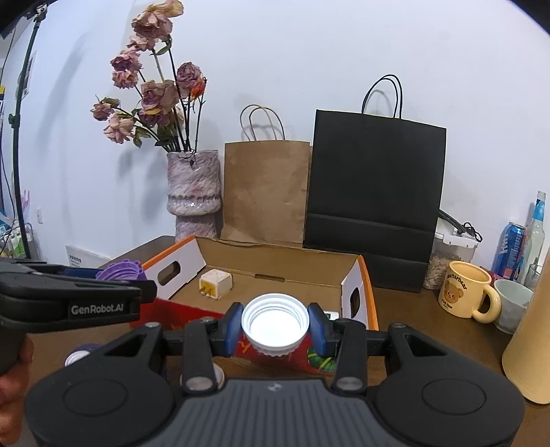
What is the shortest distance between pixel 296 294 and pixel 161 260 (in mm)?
247

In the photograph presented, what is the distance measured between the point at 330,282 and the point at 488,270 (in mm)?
459

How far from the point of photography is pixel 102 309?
0.108 meters

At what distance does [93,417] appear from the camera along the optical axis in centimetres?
3.5

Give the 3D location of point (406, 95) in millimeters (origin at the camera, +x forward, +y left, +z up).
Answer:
(452, -300, 351)

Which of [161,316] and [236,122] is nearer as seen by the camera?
[161,316]

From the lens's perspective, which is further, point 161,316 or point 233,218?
point 233,218

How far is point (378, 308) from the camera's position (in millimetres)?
418

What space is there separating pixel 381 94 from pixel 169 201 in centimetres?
56.2

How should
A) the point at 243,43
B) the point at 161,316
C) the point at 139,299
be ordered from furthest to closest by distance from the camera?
the point at 243,43, the point at 161,316, the point at 139,299

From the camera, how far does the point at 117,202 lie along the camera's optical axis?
2.628 ft

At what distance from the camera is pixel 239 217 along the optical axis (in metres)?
0.605

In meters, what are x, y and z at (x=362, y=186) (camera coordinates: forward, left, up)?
(0.451, -0.162, 0.117)

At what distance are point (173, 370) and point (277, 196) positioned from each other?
1.345 feet

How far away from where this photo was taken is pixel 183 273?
17.94 inches

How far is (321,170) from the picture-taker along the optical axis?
0.466m

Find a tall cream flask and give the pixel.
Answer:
(531, 344)

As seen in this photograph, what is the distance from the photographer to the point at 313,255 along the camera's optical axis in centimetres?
47.3

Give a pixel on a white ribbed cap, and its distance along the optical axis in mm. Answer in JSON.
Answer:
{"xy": [274, 325], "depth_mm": 134}
